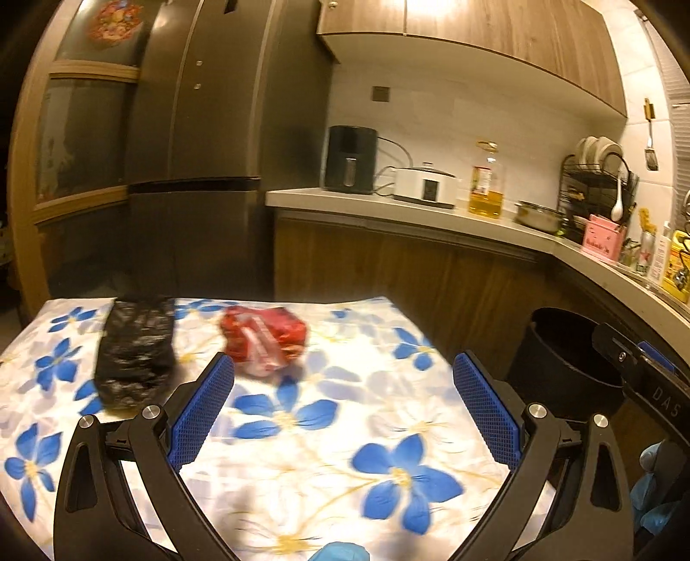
depth of point column 277, row 167
about 874 mm
For point column 206, row 383 and point column 327, row 342, whose distance to the camera is larger?
point column 327, row 342
Which of point column 487, row 237 and point column 326, row 285 is the camera farther from?
point column 326, row 285
Say which is more distant from the camera: point column 501, row 256 or point column 347, row 58.
point column 347, row 58
Determine the distance from point column 326, row 285 to point column 206, row 383.
about 850 mm
how far is it point column 327, row 342 to point column 347, row 58
about 1400 mm
Compute the norm of the vector from point column 487, row 237 to point column 501, row 256.
about 83 mm
